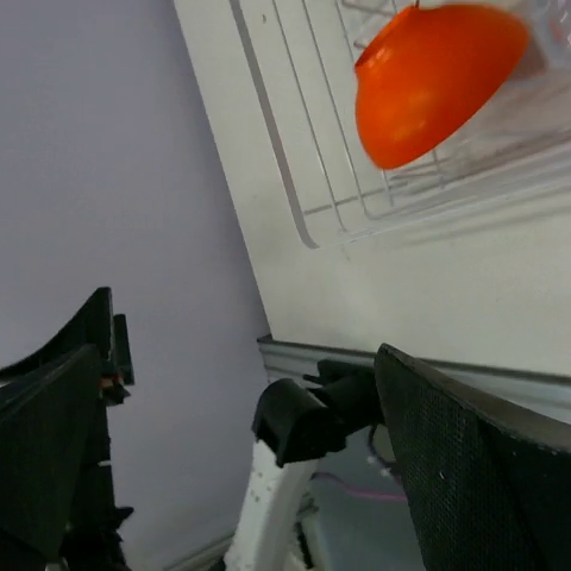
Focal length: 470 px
Along the approach vector, what's the offset from the TCP to the rack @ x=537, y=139?
=> Approx. 19.5 cm
In this picture, the orange bowl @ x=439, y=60 is left of the gripper or right?
=> Right
In which direction and by how much should the end effector translate sideways to align with the rack?
=> 20.0 cm right
What's the camera depth reading for the orange bowl?
=> Approx. 26.1 cm
